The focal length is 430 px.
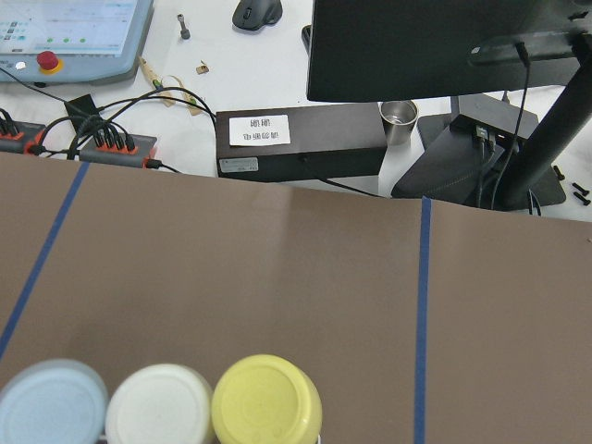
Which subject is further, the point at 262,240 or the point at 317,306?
the point at 262,240

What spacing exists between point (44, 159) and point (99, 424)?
0.378m

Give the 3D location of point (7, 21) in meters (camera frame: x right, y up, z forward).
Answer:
(-0.497, 0.342, 0.729)

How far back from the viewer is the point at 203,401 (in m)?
0.249

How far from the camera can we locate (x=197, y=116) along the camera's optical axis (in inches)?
26.39

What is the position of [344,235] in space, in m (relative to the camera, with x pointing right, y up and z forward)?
(0.051, -0.016, 0.465)

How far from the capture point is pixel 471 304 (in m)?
0.430

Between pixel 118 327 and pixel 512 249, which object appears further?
pixel 512 249

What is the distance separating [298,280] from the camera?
44.1 cm

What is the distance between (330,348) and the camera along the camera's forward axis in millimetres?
410

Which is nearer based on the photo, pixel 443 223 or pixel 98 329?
pixel 98 329

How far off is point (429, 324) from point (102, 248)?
0.347 metres

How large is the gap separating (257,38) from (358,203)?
429 millimetres

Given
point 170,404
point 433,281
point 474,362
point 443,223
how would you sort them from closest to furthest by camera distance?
point 170,404
point 474,362
point 433,281
point 443,223

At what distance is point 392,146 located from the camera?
64.3 centimetres

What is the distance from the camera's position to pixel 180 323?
42.0 centimetres

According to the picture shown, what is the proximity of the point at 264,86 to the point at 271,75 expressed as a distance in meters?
0.027

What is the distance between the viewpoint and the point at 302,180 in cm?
61.2

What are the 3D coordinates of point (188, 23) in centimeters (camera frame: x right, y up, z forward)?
(-19.6, 35.5, 76.9)

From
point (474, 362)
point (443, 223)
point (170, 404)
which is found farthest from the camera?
point (443, 223)

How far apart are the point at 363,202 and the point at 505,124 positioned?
279mm

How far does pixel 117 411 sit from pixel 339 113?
462 millimetres

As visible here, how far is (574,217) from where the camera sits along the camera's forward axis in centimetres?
59.2
